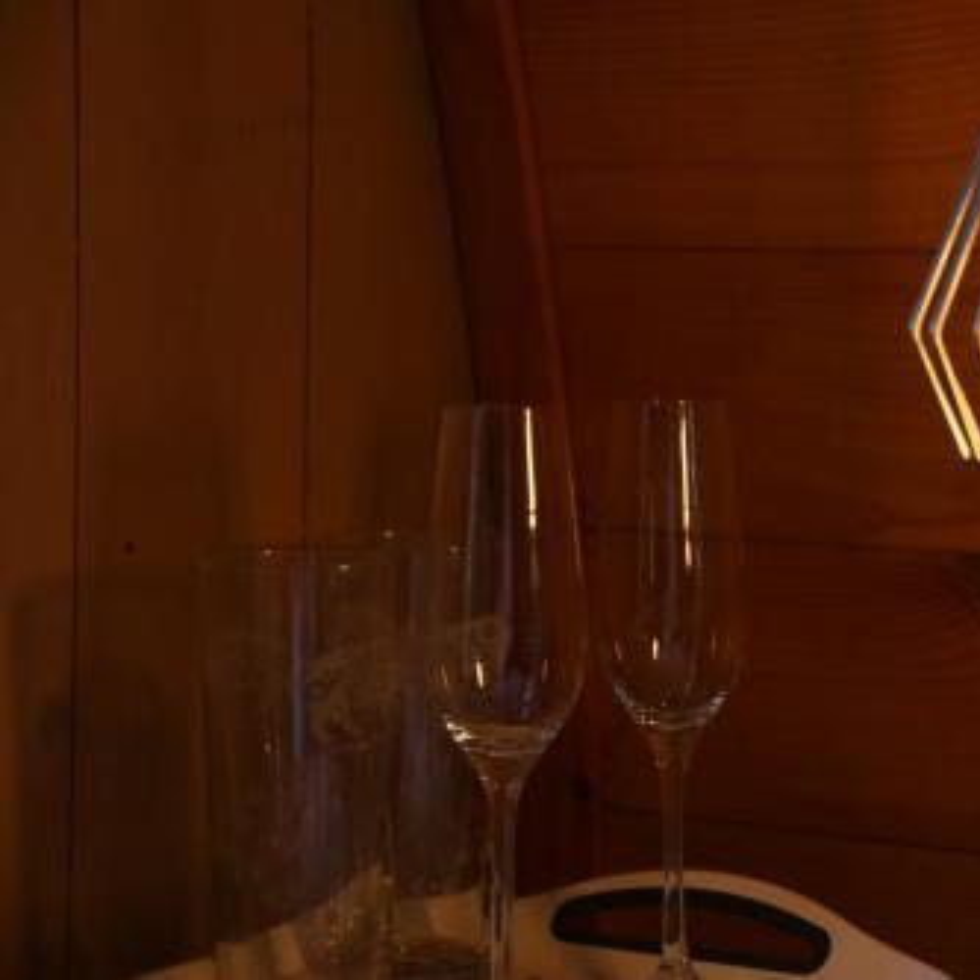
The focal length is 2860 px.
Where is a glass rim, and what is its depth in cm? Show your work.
Location: (292, 557)
Edges: (195, 563), (386, 554)
Size in pixels = sqrt((386 - 195)^2 + (563 - 554)^2) = 191 px
Real size ≈ 6.6 cm
Depth = focal length * real size / size in pixels = 2860 * 6.6 / 191 = 98.8 cm
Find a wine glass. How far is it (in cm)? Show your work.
Location: (501, 616)
Edges: (501, 410), (501, 975)
Size in pixels = 975 - 410 = 565 px
Real size ≈ 19.9 cm
Depth = focal length * real size / size in pixels = 2860 * 19.9 / 565 = 100.7 cm
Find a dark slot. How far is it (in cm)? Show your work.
Location: (707, 928)
Edges: (557, 913), (831, 946)
Size in pixels = sqrt((831 - 557)^2 + (946 - 913)^2) = 276 px
Real size ≈ 12.7 cm
Depth = focal length * real size / size in pixels = 2860 * 12.7 / 276 = 131.6 cm
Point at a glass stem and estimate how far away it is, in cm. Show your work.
Location: (675, 843)
Edges: (675, 731), (675, 975)
Size in pixels = 975 - 731 = 244 px
Real size ≈ 9.1 cm
Depth = focal length * real size / size in pixels = 2860 * 9.1 / 244 = 106.7 cm
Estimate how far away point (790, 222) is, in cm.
127.9
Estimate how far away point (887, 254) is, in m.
1.263
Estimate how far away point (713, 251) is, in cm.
129.8
